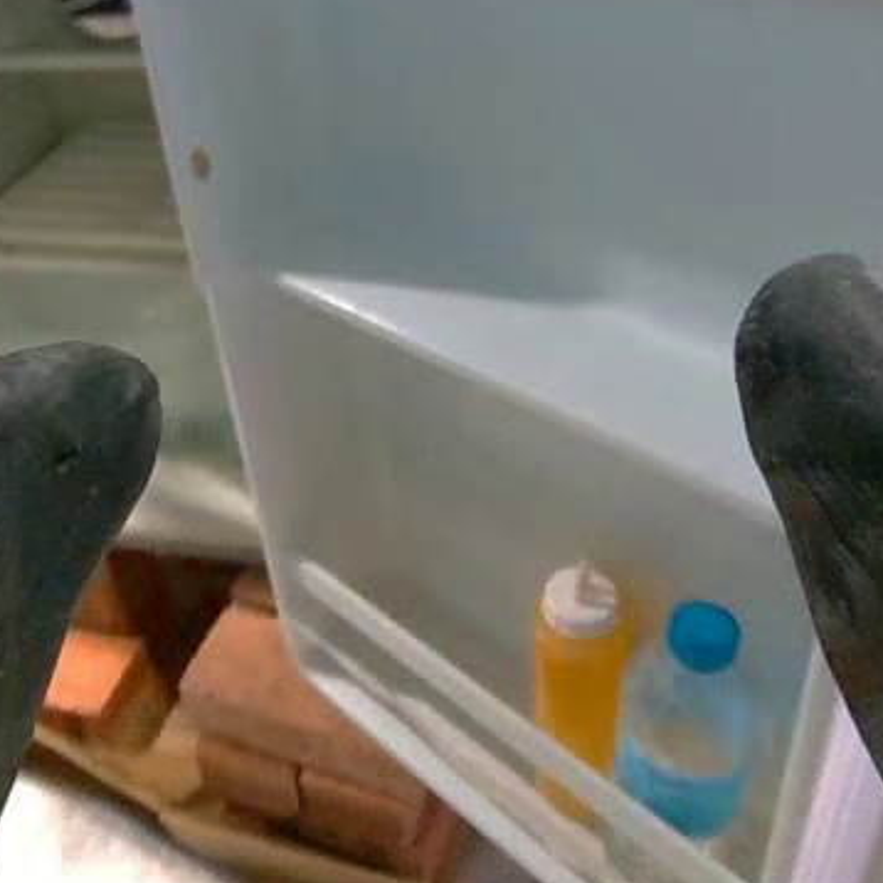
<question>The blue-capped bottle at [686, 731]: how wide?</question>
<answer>6.1 centimetres.</answer>
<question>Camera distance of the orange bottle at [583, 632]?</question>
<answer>49.5 centimetres.</answer>
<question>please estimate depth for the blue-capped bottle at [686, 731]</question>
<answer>44.9 centimetres.</answer>
